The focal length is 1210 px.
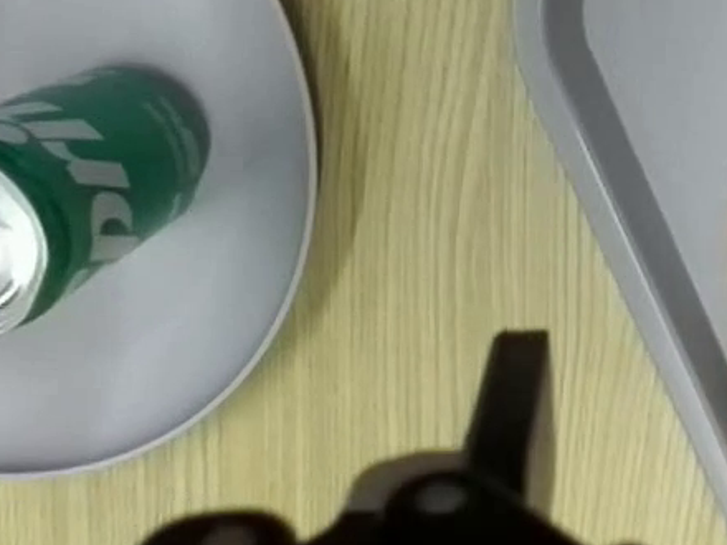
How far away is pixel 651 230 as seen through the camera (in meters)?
0.389

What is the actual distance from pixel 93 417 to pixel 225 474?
0.052 m

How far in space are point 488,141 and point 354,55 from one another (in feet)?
0.171

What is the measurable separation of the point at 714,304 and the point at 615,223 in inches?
1.93

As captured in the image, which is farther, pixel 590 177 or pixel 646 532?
pixel 646 532

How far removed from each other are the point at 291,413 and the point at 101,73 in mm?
138

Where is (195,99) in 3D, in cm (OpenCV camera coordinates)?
(-5.4, -5.8, 42.8)

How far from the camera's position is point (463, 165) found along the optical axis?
411 mm

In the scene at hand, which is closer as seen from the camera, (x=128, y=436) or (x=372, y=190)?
(x=372, y=190)

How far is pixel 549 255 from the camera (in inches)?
16.28

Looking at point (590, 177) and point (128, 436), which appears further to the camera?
point (128, 436)

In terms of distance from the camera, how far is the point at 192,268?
1.481ft

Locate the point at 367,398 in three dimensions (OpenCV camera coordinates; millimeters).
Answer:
(3, 46, 454)

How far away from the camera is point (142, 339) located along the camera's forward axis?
0.468 meters

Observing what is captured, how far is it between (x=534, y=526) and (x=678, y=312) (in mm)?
299

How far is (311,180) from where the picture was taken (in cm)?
41.1

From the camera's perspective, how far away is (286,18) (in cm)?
39.5

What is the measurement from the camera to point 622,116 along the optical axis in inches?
15.15

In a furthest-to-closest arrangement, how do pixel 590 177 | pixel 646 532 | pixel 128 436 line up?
pixel 128 436
pixel 646 532
pixel 590 177

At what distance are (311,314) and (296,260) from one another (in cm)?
3.2

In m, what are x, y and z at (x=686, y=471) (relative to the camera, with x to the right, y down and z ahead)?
(0.116, 0.073, 0.426)

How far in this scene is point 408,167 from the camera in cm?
41.8

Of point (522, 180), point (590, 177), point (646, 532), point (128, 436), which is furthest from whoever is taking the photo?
point (128, 436)
